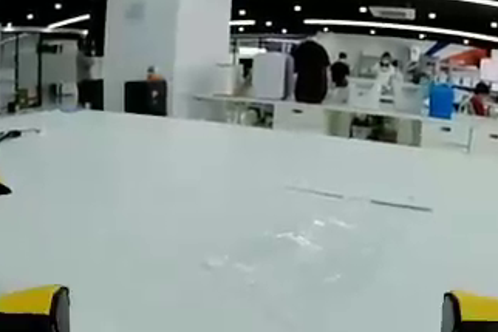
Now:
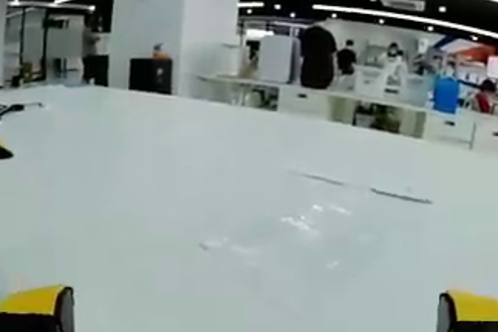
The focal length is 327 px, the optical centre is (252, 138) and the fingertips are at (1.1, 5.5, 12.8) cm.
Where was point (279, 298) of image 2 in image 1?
[282, 313]
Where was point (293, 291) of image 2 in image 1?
[296, 305]
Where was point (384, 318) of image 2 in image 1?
[387, 327]
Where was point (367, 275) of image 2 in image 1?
[369, 286]
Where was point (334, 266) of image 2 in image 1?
[336, 279]
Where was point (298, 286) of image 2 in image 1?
[301, 301]
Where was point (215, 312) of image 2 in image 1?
[219, 329]
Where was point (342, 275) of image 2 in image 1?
[344, 288]
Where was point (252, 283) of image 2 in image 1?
[253, 298]
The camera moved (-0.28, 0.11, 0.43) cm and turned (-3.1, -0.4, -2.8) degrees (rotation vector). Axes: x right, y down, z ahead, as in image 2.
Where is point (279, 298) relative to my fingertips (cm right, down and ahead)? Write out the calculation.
Match in image 1: (282, 313)
Lens distortion: too large to triangulate
Depth by eye ≈ 28.3 cm
Right of the camera ≈ 2.5 cm
Down from the camera ≈ 15.2 cm
From the fingertips = (right, down, depth) - fingertips = (2.5, 15.2, 28.3) - (1.1, 5.5, 12.8) = (1.4, 9.7, 15.5) cm
Between the fingers? no
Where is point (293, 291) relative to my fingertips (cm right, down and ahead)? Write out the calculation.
Match in image 1: (296, 305)
Lens distortion: too large to triangulate
Depth by eye ≈ 29.6 cm
Right of the camera ≈ 4.0 cm
Down from the camera ≈ 15.1 cm
From the fingertips = (right, down, depth) - fingertips = (4.0, 15.1, 29.6) - (1.1, 5.5, 12.8) = (2.9, 9.6, 16.8) cm
Between the fingers? no
